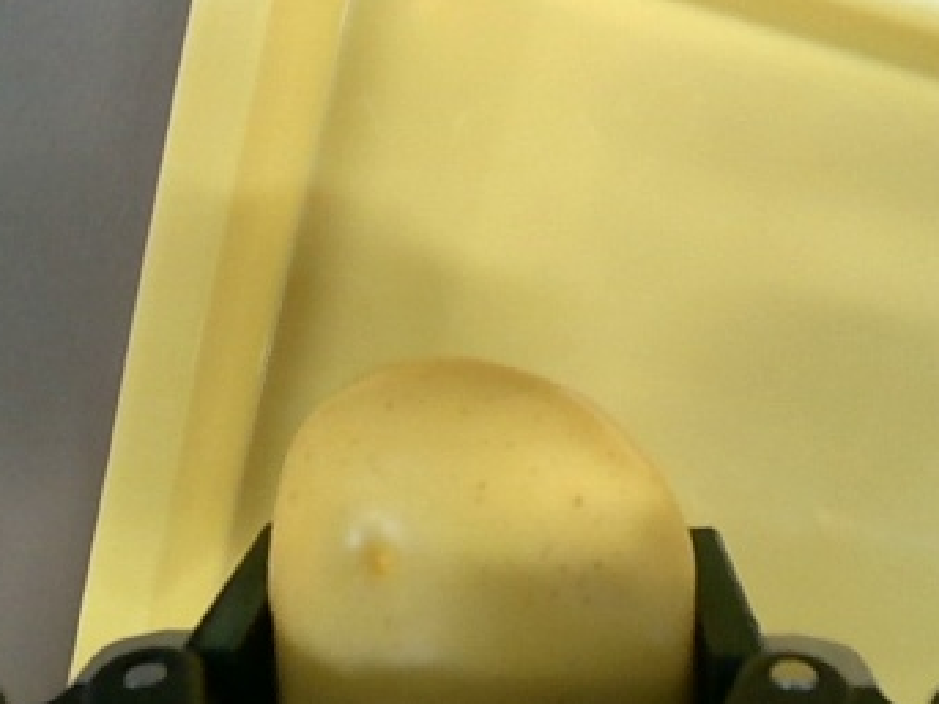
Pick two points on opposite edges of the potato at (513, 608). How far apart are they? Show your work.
Actual size ≈ 5.3 cm
Edge pixels: (276, 629), (690, 593)
Size in the image = √((690 - 276)² + (629 - 593)²) = 416 px
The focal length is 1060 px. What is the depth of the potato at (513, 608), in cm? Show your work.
Depth = focal length · actual size / size in the image = 1060 · 5.3 / 416 = 13.5 cm
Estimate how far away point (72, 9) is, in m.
0.225
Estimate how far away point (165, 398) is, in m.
0.236
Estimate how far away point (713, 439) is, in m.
0.252
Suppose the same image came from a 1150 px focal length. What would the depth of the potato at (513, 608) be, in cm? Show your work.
Depth = focal length · actual size / size in the image = 1150 · 5.3 / 416 = 14.7 cm
